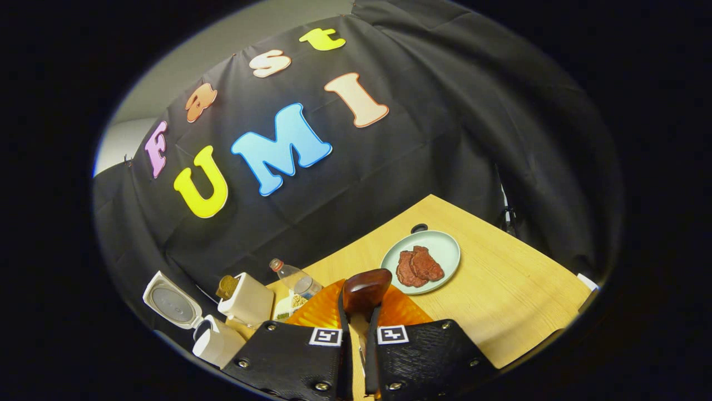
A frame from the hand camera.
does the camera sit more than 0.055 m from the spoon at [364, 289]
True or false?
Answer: True
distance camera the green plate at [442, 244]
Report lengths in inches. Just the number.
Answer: 15.4
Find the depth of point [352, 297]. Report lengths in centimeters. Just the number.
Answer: 8.7
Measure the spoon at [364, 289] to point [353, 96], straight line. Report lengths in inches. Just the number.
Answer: 29.4
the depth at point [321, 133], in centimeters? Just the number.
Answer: 63.6
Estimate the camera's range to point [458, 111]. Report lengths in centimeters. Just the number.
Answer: 55.7
